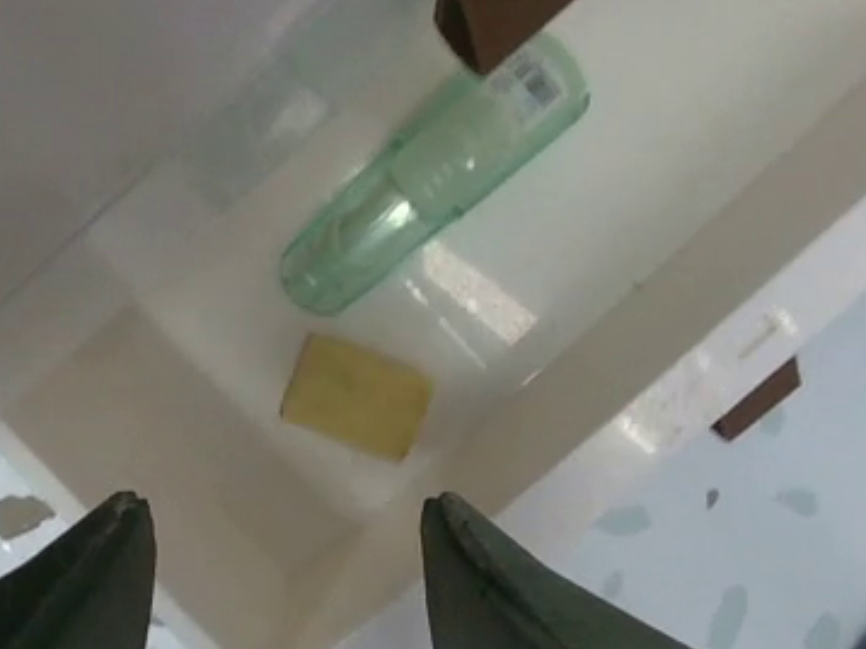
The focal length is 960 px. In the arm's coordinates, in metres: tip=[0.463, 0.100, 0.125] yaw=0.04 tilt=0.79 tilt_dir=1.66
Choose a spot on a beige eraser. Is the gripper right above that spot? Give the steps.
Beige eraser: pixel (361, 398)
Spot straight below the gripper: (308, 435)
Error right in the image: about 0.013 m
Error up in the image: about 0.009 m
Image right, in the arm's axes = (cos(yaw), sin(yaw)) = (cos(0.04), sin(0.04)) = (0.999, 0.040)
Image up, in the arm's axes = (-sin(yaw), cos(yaw)) = (-0.040, 0.999)
Move = error right * image right + error up * image up = 0.013 * (0.999, 0.040) + 0.009 * (-0.040, 0.999) = (0.013, 0.010) m
Goal = tip + move = (0.463, 0.100) + (0.013, 0.010) = (0.476, 0.110) m
Distance to move = sqrt(0.013^2 + 0.010^2) = 0.016 m
Lined up (within 0.02 m)? 0.016 < 0.02, so yes
